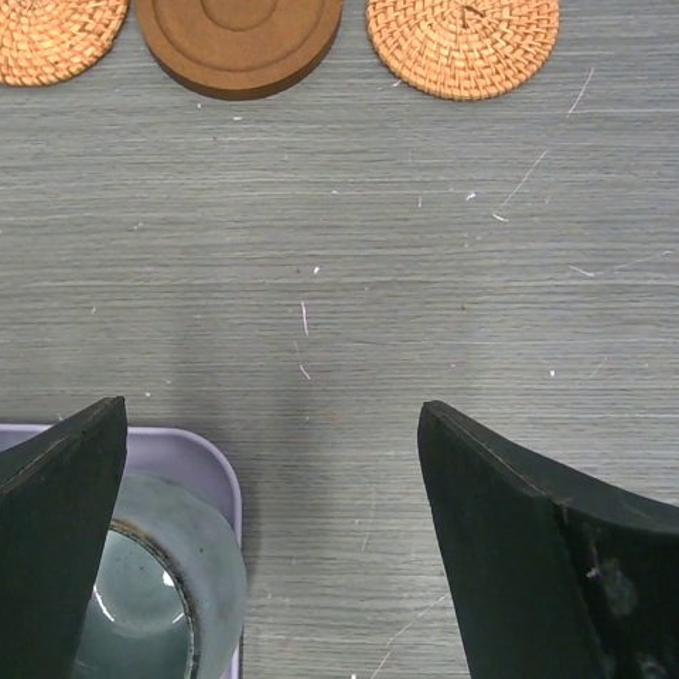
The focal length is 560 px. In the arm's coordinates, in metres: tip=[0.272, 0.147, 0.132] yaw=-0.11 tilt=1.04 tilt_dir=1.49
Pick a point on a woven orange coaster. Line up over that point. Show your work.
Woven orange coaster: pixel (450, 48)
Going straight down, the gripper lands at: (287, 424)
Gap right in the picture ≈ 0.086 m
Gap up in the picture ≈ 0.191 m
Picture right, in the arm's axes = (cos(yaw), sin(yaw)) = (cos(-0.11), sin(-0.11)) = (0.994, -0.110)
Picture up, in the arm's axes = (-sin(yaw), cos(yaw)) = (0.110, 0.994)
Move = gap right · picture right + gap up · picture up = 0.086 · (0.994, -0.110) + 0.191 · (0.110, 0.994) = (0.106, 0.180) m
Target = tip + move = (0.272, 0.147) + (0.106, 0.180) = (0.378, 0.327) m
Distance to move = √(0.106² + 0.180²) = 0.209 m
Lined up before moving (within 0.02 m)? 0.209 ≥ 0.02, so no
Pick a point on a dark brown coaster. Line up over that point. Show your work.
Dark brown coaster: pixel (224, 48)
Going straight down, the gripper lands at: (287, 424)
Gap right in the picture ≈ -0.030 m
Gap up in the picture ≈ 0.192 m
Picture right, in the arm's axes = (cos(yaw), sin(yaw)) = (cos(-0.11), sin(-0.11)) = (0.994, -0.110)
Picture up, in the arm's axes = (-sin(yaw), cos(yaw)) = (0.110, 0.994)
Move = gap right · picture right + gap up · picture up = -0.030 · (0.994, -0.110) + 0.192 · (0.110, 0.994) = (-0.009, 0.194) m
Target = tip + move = (0.272, 0.147) + (-0.009, 0.194) = (0.263, 0.341) m
Distance to move = √((-0.009)² + 0.194²) = 0.194 m
Lined up before moving (within 0.02 m)? 0.194 ≥ 0.02, so no
